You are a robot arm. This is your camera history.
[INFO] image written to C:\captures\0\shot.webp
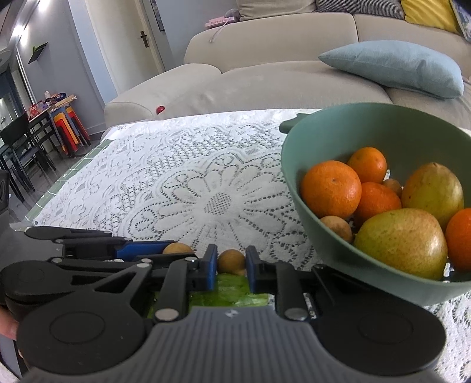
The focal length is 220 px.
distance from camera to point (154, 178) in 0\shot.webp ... 33 centimetres
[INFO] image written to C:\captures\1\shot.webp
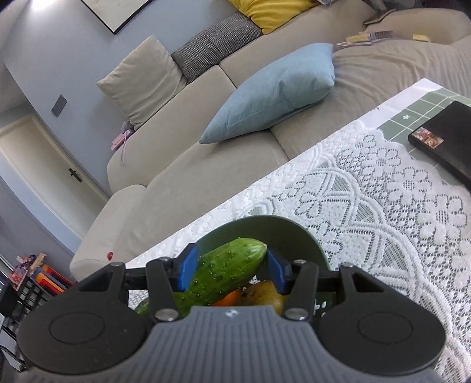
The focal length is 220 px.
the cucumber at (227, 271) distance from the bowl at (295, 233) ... 8 centimetres
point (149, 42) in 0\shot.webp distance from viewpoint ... 221 centimetres
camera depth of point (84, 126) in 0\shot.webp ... 222 centimetres
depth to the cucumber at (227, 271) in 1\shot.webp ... 13 centimetres
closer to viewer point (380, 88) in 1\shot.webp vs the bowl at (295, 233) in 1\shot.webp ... The bowl at (295, 233) in 1\shot.webp
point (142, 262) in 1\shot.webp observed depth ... 51 centimetres
